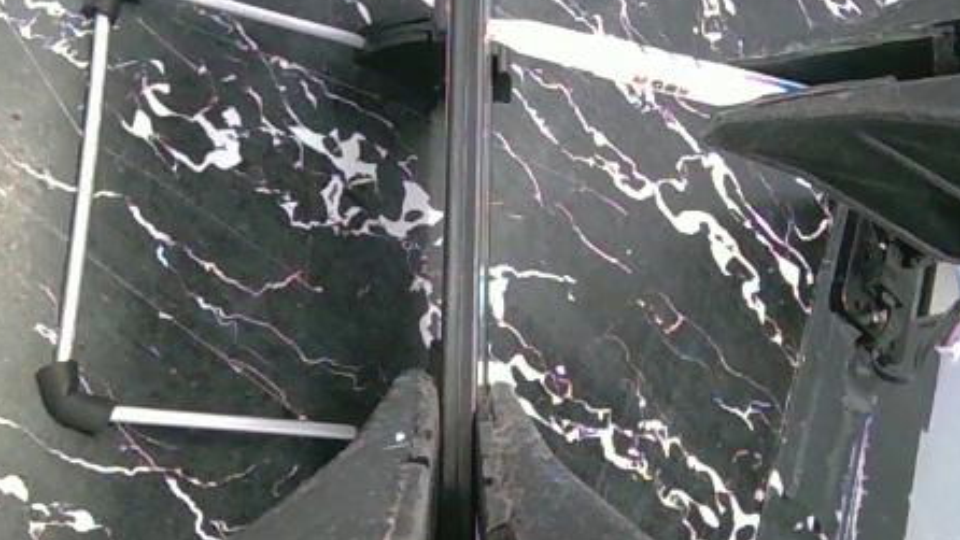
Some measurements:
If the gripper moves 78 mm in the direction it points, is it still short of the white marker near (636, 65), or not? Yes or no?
yes
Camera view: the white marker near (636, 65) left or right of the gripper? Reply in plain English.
Compared with the jaws, the white marker near (636, 65) is off to the right.
